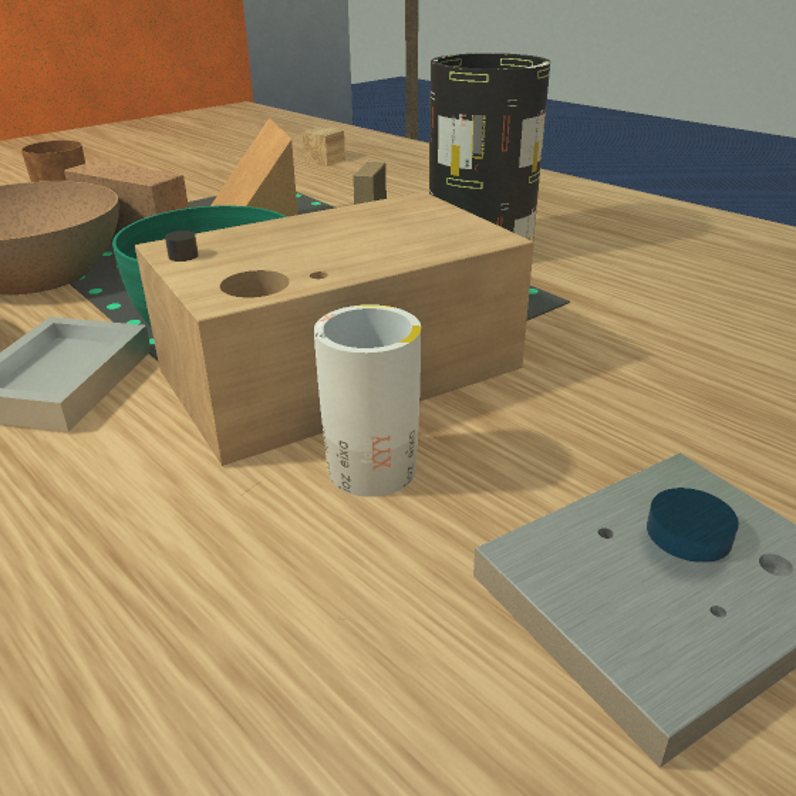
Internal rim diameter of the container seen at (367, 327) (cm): 3.6
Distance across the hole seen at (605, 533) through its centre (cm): 0.6
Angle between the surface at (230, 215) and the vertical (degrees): 1
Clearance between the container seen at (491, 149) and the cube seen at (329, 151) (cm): 25.1
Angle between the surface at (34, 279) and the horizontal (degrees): 51
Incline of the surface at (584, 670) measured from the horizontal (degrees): 90
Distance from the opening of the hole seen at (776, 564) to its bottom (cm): 0.7
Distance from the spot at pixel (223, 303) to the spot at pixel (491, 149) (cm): 26.2
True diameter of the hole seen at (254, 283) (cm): 3.1
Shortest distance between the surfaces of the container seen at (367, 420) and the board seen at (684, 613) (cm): 5.8
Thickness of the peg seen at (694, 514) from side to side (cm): 3.1
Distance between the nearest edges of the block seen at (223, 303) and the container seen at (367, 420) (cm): 1.4
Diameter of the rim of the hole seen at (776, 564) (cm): 1.1
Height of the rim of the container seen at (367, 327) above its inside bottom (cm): 6.9
